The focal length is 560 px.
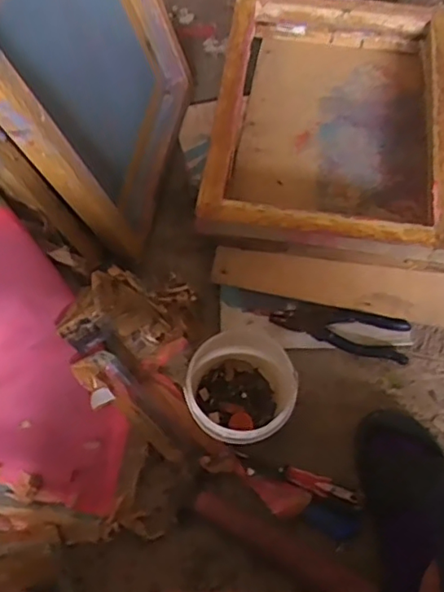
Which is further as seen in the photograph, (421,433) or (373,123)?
(373,123)

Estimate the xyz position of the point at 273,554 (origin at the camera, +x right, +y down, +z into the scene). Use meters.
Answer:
(0.060, 0.304, 0.672)

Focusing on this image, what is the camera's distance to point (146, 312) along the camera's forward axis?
28.48 inches

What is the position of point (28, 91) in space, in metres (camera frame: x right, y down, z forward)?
(-0.189, -0.199, 0.542)

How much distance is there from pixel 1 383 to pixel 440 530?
0.539m

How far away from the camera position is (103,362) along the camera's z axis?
71.1 centimetres

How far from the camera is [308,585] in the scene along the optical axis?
66.0 cm

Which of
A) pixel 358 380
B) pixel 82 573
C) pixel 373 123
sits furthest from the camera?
pixel 373 123

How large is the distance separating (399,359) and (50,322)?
0.465m

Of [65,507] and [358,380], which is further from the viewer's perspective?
[358,380]

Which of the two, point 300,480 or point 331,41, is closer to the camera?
point 300,480

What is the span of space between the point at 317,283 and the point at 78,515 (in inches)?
17.14

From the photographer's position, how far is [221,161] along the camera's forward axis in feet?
2.605

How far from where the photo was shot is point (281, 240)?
2.540ft

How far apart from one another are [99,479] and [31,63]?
0.488 m

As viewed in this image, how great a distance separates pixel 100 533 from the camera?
2.242 ft

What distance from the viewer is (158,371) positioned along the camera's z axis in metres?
0.771

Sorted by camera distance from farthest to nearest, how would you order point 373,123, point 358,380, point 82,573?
point 373,123, point 358,380, point 82,573

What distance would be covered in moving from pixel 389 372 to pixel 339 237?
198 mm

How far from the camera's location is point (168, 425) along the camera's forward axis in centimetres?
74.0

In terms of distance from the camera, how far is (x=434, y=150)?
0.800 m

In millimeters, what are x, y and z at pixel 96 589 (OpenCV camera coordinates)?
(-147, 344, 671)

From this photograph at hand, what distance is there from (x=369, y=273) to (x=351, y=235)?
0.065 metres
